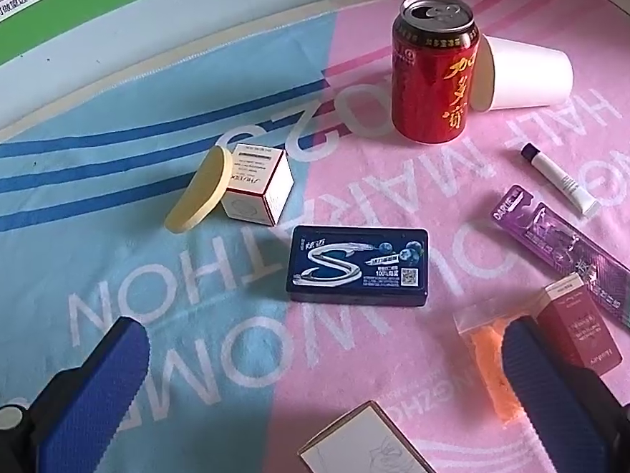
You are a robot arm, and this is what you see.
(1) In a list sorted by increasing x-coordinate, would an object exactly at the image centre come before or after the white paper cup?
Solution: before
(2) If the arm is centered on the yellow sponge and needs to be centered on the white paper cup, does it move right or left in the camera view?
Solution: right
